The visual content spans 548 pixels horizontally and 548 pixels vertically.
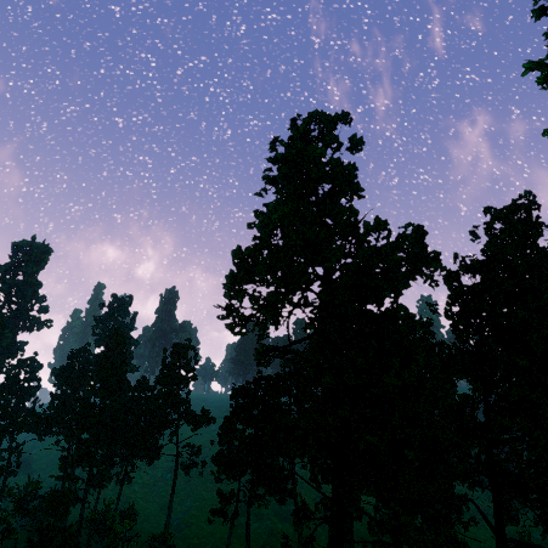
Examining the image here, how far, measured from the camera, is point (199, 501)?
7592 centimetres

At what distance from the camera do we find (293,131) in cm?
4556

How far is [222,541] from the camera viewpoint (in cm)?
6337

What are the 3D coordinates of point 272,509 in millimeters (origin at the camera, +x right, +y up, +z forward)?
(-546, -41471, 72672)

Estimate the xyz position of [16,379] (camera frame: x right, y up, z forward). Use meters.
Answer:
(-46.95, -18.81, 68.69)

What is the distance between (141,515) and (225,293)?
190ft

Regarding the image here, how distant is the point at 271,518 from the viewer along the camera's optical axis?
70.1 m

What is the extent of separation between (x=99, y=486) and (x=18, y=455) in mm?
14518

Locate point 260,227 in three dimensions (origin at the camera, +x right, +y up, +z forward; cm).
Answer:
(-111, 376, 2978)

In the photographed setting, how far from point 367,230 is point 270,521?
5846 centimetres

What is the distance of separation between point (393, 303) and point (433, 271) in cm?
813

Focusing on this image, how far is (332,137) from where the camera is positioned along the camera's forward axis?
44.2 m

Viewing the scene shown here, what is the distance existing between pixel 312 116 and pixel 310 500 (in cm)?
6923

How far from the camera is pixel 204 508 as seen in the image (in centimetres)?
7279

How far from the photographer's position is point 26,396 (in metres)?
70.8

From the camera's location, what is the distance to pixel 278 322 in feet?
140

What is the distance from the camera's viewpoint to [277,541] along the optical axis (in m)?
64.3
